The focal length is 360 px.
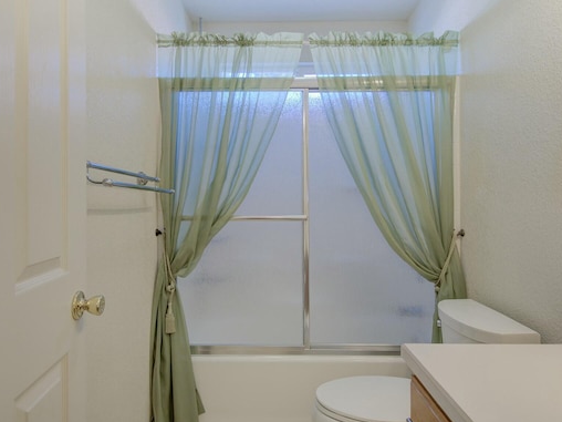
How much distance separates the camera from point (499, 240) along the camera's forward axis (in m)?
1.55

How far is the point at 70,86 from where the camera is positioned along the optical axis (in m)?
0.76

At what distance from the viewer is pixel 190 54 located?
188cm

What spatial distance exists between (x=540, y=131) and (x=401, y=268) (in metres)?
0.99

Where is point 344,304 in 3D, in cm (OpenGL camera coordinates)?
(35, -51, -203)

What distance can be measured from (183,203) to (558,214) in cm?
155

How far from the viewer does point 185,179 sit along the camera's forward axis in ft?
6.14

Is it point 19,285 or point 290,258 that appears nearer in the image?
point 19,285

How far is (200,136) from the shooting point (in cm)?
189

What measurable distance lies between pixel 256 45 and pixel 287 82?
0.86 ft

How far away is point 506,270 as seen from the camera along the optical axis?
150 centimetres

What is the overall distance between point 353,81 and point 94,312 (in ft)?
5.39

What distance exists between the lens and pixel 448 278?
6.18 ft

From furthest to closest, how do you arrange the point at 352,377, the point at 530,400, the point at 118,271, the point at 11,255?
the point at 352,377, the point at 118,271, the point at 530,400, the point at 11,255

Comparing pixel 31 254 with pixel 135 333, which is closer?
pixel 31 254

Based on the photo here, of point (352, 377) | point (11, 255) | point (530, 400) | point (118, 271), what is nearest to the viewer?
point (11, 255)

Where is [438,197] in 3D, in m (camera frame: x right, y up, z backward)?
(0.82, 0.07, -1.93)

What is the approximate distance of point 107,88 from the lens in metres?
1.25

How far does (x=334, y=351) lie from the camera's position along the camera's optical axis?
6.58 ft

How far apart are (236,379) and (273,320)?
0.36 m

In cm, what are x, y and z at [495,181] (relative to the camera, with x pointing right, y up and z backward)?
(91, 13, -157)

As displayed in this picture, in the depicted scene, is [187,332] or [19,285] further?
[187,332]

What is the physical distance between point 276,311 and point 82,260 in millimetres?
1328
